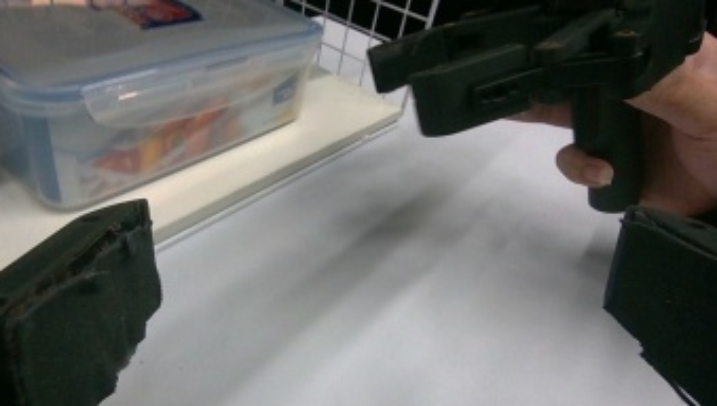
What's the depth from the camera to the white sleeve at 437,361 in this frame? This image doesn't seem to have a white sleeve in it.
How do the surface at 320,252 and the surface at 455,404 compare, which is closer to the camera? The surface at 455,404
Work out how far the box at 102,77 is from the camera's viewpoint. Approximately 7.5 inches
